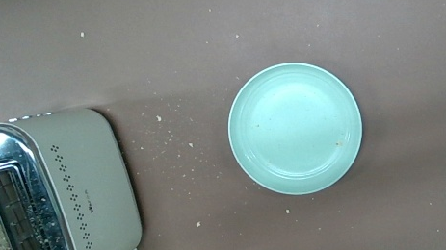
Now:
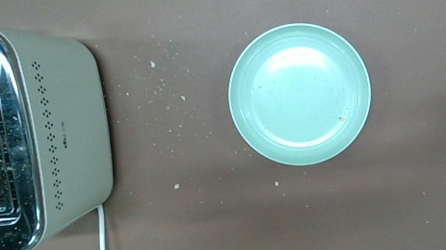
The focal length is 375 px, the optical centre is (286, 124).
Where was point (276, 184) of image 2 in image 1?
[288, 211]
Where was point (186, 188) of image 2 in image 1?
[207, 225]
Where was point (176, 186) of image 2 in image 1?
[198, 224]
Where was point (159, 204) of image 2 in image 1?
[185, 241]
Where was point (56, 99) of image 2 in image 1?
[77, 172]
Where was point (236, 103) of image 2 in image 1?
[238, 144]
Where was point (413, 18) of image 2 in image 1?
[394, 38]
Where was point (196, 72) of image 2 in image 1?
[198, 120]
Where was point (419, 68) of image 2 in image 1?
[407, 85]
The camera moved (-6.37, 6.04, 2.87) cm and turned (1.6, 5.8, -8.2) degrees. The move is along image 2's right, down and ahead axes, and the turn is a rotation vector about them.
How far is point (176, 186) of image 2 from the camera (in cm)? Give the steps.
Same point in image 1: (198, 224)
Lens distortion: small
With the camera's turn undone = (198, 224) rotated by (-1.6, -5.8, 8.2) degrees = (141, 222)
Parallax in y = 222 - 186 = 36 px
Pixels from centre = 222 - 124 = 98 px
Depth = (focal length * move down - pixels from centre * move ahead) / parallax = (375 * 6.04 - 98 * 2.87) / 36 = (2265 - 281.26) / 36 = 1983.74 / 36 = 55.1 cm
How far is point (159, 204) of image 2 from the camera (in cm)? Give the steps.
Same point in image 1: (185, 241)
Lens distortion: small
With the camera's turn undone = (185, 241) rotated by (-1.6, -5.8, 8.2) degrees = (125, 238)
Parallax in x = 125 - 159 = -34 px
Pixels from centre = 125 - 286 = -161 px
Depth = (focal length * move right - pixels from centre * move ahead) / parallax = (375 * (-6.37) - (-161) * 2.87) / (-34) = (-2388.75 - (-462.07)) / (-34) = -1926.68 / (-34) = 56.7 cm
